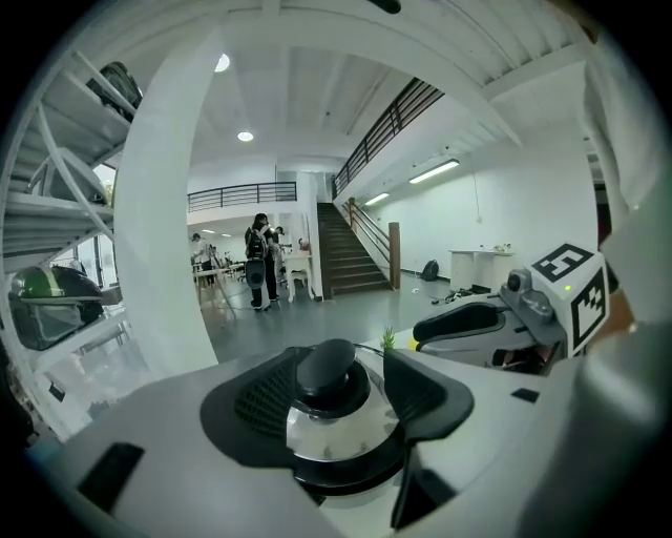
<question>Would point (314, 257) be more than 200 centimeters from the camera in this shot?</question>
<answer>Yes</answer>
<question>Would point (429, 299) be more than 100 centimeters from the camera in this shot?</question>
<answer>Yes</answer>
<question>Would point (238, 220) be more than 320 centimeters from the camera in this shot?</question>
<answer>Yes</answer>
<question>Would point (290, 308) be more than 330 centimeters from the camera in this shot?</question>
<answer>No</answer>
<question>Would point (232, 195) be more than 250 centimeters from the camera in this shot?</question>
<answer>Yes</answer>
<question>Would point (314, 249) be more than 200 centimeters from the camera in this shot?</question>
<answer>Yes</answer>
